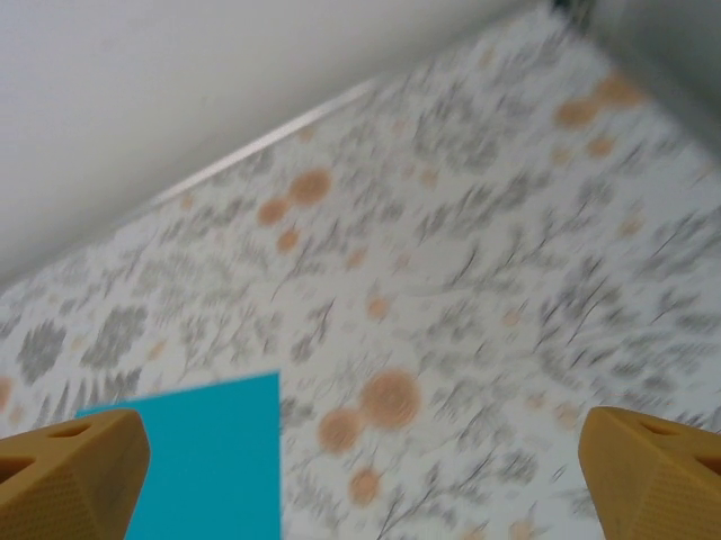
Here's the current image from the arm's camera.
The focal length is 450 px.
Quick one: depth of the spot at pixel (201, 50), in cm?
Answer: 39.7
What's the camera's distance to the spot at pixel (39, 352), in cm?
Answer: 42.2
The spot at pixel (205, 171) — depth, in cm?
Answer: 45.9
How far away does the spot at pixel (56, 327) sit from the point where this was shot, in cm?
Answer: 42.9
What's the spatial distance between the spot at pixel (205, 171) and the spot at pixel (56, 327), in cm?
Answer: 21.1
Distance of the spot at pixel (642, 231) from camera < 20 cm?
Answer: no
